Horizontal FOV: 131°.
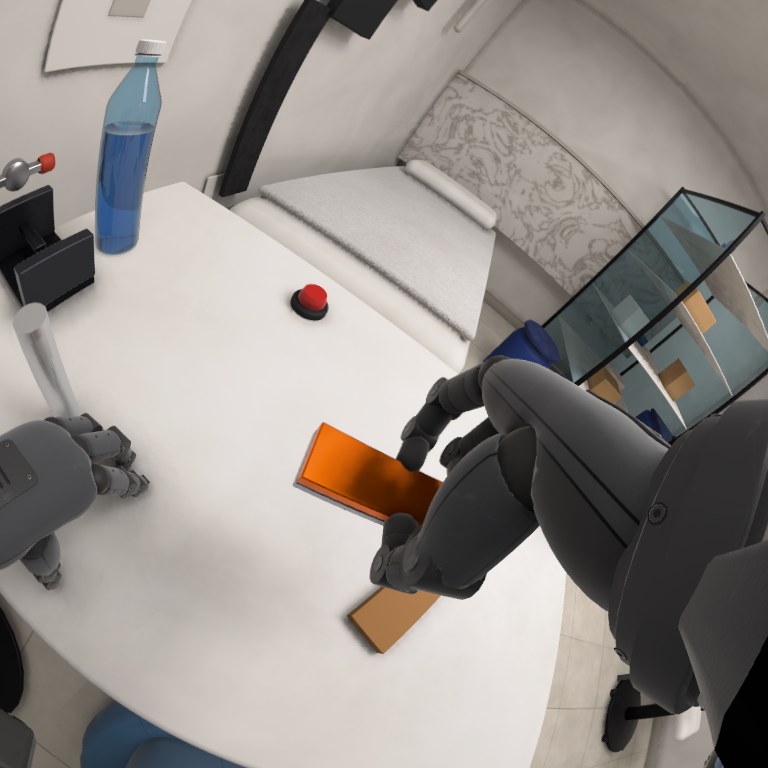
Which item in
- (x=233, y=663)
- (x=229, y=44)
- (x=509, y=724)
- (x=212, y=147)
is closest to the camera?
(x=233, y=663)

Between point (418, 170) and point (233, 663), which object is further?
point (418, 170)

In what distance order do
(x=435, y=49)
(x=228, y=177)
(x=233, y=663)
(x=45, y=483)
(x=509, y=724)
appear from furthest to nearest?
1. (x=435, y=49)
2. (x=228, y=177)
3. (x=509, y=724)
4. (x=233, y=663)
5. (x=45, y=483)

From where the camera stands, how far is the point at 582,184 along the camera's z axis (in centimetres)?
182.5

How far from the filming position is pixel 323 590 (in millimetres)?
257

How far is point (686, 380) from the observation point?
5.031 feet

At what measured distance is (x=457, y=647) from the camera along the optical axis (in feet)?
0.903

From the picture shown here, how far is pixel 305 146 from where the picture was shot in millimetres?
1125

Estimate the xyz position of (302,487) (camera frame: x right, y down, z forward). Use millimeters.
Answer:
(-37, 47, 145)

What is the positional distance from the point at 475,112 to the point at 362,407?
2496 millimetres

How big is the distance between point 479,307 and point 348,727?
3.759ft

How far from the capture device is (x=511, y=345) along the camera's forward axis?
190.2 centimetres

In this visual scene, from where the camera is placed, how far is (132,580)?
0.177 metres

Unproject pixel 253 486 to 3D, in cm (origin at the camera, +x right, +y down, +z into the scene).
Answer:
(-12.0, 9.5, 28.3)

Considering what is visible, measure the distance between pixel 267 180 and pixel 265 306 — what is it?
1021 mm

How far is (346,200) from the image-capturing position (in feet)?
3.607

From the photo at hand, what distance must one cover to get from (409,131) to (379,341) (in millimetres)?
2313

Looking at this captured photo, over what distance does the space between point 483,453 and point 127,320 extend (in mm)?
389

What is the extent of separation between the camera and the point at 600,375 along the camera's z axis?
5.925 ft

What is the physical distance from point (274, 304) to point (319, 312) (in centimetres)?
6.3

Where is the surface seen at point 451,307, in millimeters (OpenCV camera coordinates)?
(206, -233, 989)

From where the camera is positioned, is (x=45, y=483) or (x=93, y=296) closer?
(x=45, y=483)

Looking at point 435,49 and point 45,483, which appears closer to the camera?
point 45,483
